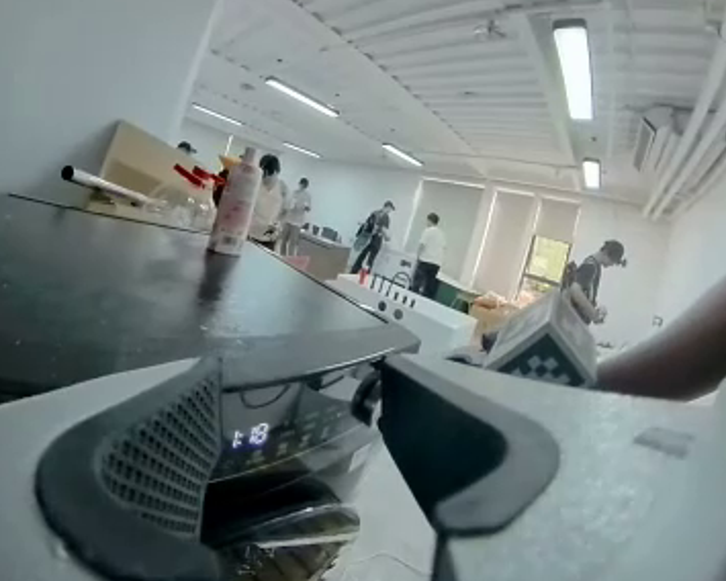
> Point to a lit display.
x=244, y=436
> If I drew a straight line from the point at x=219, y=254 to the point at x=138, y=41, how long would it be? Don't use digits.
One hundred thirty-three centimetres
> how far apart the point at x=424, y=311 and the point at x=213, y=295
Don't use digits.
Two hundred eighty-three centimetres
